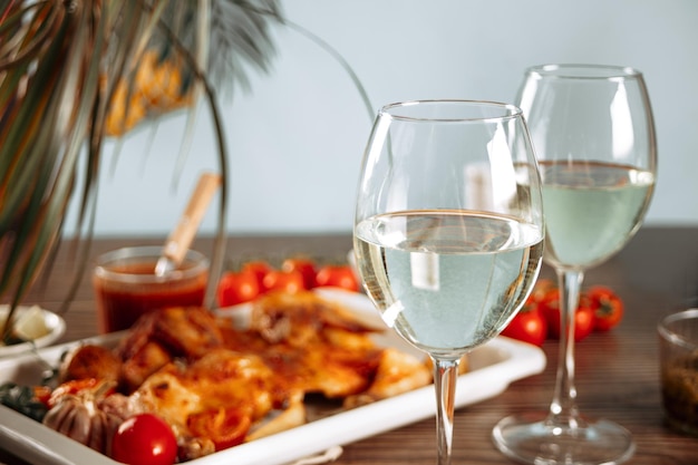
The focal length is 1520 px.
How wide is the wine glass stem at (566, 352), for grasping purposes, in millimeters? That'd be about 8 millimeters.
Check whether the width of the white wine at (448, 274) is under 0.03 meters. No
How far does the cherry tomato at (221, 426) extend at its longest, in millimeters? It's about 35 millimeters long.
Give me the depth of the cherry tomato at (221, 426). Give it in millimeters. It's about 843 millimeters away.
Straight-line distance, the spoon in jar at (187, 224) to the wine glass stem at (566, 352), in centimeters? Around 33.4 centimeters.
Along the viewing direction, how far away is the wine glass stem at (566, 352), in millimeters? Around 886 millimeters.
